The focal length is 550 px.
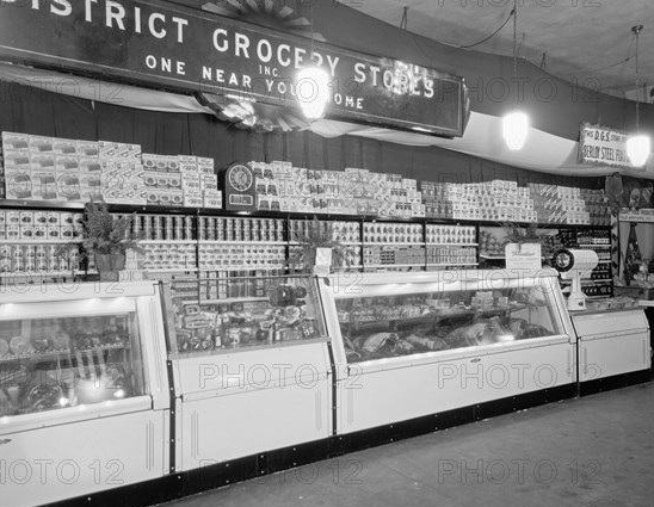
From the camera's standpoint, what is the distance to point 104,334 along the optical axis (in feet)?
10.4

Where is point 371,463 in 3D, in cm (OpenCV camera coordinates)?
(29, 138, 360)

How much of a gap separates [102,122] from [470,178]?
16.5 ft

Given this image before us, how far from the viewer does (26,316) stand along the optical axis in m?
2.81

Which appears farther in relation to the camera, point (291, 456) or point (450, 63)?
point (450, 63)

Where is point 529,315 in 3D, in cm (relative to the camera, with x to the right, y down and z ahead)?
(190, 59, 520)

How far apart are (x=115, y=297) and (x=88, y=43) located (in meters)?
1.68

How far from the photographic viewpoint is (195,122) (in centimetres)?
554

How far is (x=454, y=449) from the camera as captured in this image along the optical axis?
386 centimetres

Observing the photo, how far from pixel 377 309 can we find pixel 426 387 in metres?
0.70

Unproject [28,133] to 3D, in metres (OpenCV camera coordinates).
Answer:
(-2.57, -1.04, 4.68)

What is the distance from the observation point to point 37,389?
2962 mm

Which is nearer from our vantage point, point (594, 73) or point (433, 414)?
point (433, 414)

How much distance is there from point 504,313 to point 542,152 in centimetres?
294

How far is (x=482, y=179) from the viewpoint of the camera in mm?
8016

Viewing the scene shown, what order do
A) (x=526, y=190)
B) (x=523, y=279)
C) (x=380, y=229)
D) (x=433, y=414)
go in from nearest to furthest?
(x=433, y=414)
(x=523, y=279)
(x=380, y=229)
(x=526, y=190)

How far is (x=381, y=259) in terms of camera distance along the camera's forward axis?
653 centimetres

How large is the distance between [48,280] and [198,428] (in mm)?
2377

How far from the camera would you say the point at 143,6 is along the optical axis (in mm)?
3692

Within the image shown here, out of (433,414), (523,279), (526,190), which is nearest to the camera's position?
(433,414)

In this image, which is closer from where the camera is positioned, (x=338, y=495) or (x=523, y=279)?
(x=338, y=495)

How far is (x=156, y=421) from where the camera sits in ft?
9.79

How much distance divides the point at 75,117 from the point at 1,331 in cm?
261
